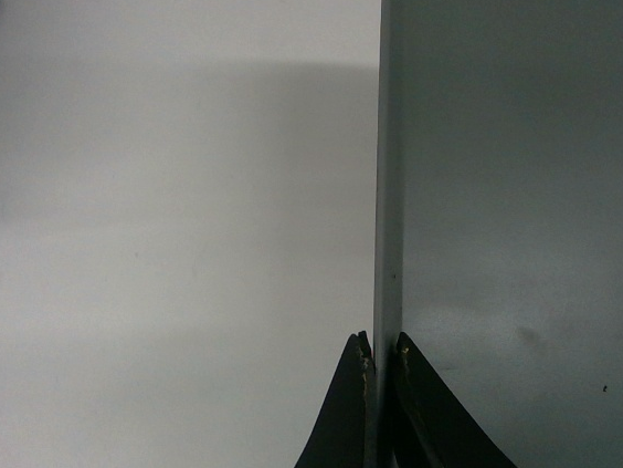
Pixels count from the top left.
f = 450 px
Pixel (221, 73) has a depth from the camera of 31.5 centimeters.
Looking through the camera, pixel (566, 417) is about 9.7 centimeters away.
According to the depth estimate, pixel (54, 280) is 25.3 centimeters from the camera.
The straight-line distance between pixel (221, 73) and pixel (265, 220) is 11.8 centimeters.
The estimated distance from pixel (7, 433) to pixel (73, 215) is 11.8 centimeters.
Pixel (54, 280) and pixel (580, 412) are 25.7 centimeters apart.
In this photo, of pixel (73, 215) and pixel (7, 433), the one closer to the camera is pixel (7, 433).
